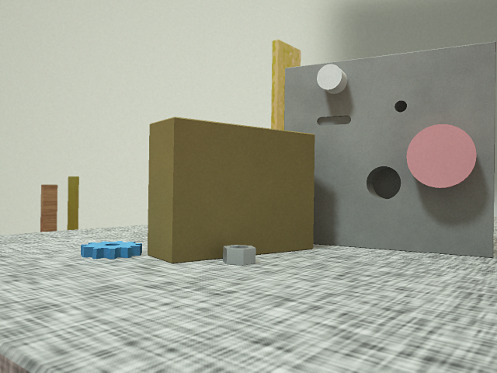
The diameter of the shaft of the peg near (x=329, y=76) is 0.021 metres.
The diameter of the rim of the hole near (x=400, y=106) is 0.009 metres.
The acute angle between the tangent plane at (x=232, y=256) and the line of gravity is 0°.
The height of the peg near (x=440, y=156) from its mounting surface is 0.020 metres.
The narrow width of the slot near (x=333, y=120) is 0.007 metres.
